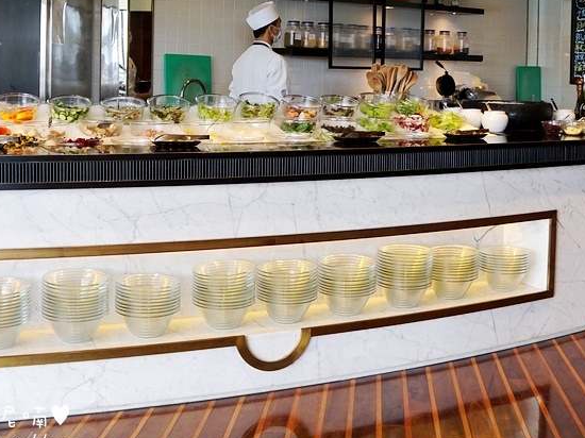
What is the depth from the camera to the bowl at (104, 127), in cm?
319.2
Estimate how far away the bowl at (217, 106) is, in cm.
359.3
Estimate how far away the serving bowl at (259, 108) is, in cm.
382.0
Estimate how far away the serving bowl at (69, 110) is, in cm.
360.0
